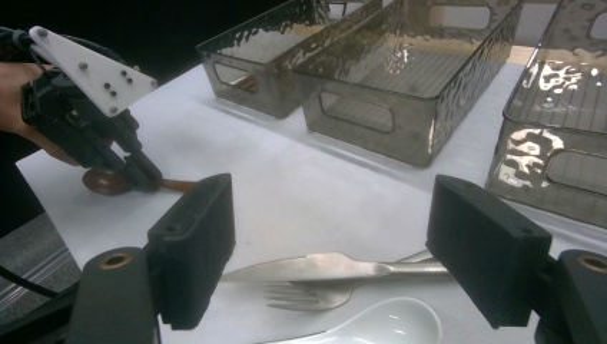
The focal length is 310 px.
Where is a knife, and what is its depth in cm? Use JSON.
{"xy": [319, 267], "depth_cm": 22.3}
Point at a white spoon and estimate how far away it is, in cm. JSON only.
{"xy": [398, 321], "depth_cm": 19.0}
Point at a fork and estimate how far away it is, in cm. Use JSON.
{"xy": [308, 295], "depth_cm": 22.1}
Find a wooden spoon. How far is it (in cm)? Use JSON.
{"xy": [106, 182], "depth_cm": 33.8}
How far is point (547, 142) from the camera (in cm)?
20.3
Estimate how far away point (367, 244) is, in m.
0.25
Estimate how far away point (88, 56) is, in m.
0.23
